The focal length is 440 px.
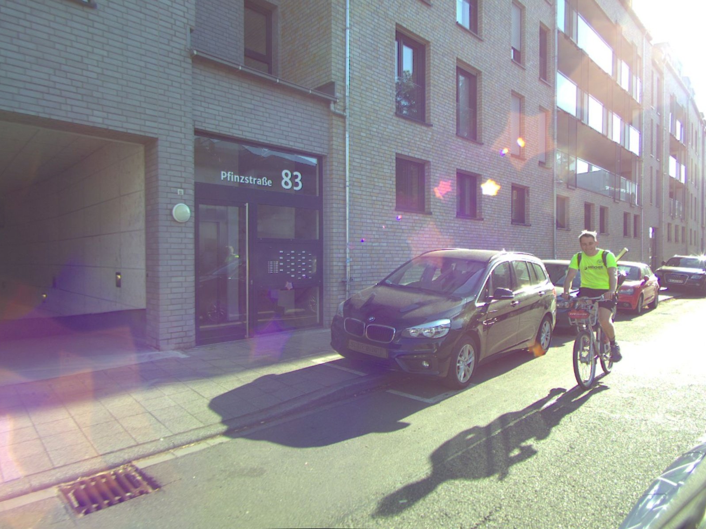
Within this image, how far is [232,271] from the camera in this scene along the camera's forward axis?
915 centimetres

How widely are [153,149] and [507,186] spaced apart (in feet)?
36.1

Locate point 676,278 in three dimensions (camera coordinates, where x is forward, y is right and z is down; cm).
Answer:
(2023, 1403, 58)

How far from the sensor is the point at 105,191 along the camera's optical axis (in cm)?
785

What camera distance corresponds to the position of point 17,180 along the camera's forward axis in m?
11.6

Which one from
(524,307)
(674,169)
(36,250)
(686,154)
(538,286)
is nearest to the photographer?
(524,307)

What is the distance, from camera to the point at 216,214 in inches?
352

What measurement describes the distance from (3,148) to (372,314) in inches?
323

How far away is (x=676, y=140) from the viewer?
117 feet

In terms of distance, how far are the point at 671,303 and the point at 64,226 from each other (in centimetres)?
1836

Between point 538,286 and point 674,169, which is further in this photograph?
point 674,169

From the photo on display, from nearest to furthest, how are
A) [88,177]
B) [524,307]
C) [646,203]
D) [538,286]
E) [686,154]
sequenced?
[524,307], [538,286], [88,177], [646,203], [686,154]

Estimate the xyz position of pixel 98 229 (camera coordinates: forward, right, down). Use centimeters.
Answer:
(820, -497, -67)

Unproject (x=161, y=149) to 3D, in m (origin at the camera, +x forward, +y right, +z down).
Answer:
(6.15, -2.79, -1.61)

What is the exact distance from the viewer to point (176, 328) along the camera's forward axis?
6316 mm

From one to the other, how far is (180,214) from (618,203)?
22.7 m

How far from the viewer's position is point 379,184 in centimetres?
963

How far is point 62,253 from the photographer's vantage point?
1027 centimetres

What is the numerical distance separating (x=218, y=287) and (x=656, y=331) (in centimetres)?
906

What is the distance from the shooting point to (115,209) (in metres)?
7.45

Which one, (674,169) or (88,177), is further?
(674,169)

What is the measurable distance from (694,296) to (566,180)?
6652 millimetres

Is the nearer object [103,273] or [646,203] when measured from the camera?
[103,273]
